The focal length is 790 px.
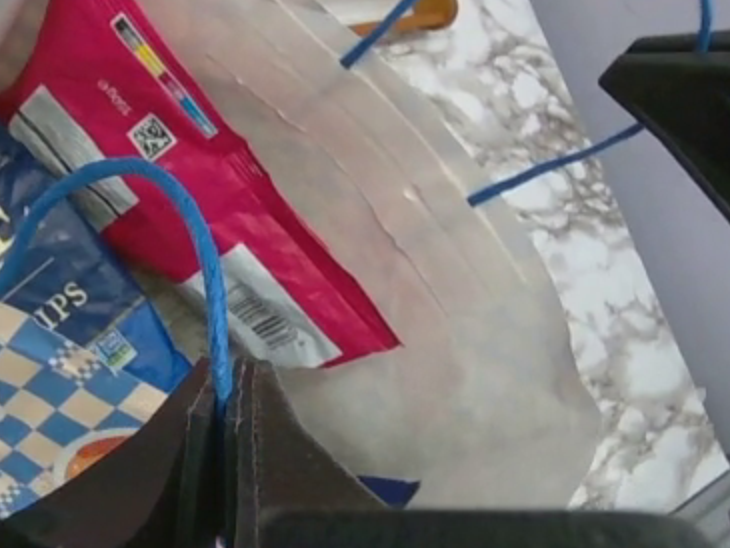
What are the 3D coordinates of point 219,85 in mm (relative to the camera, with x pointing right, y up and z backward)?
(-58, 75, -305)

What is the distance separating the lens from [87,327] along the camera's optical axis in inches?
12.27

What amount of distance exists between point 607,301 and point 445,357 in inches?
20.05

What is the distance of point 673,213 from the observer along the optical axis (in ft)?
2.851

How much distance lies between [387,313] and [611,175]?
632 mm

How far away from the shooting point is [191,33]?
0.292 metres

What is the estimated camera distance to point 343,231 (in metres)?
0.323

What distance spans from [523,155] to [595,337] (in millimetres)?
189

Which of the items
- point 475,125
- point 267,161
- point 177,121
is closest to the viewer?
point 177,121

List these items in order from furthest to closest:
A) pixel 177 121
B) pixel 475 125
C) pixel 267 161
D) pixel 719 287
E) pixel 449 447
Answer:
pixel 719 287, pixel 475 125, pixel 449 447, pixel 267 161, pixel 177 121

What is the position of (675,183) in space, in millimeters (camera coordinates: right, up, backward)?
(319, 94, -857)

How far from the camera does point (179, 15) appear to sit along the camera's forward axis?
0.289 m

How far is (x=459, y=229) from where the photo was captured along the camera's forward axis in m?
0.311

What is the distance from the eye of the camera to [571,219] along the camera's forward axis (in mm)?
812

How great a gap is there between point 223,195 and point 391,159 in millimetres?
66

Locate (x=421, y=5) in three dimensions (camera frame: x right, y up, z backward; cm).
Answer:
(5.1, 25.3, -75.0)

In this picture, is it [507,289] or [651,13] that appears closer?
[507,289]

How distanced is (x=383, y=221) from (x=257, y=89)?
72 mm

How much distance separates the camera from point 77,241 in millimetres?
310

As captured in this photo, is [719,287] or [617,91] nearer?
[617,91]

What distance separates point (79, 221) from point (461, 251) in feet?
0.509

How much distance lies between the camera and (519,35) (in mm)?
864

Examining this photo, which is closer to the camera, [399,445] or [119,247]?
[119,247]
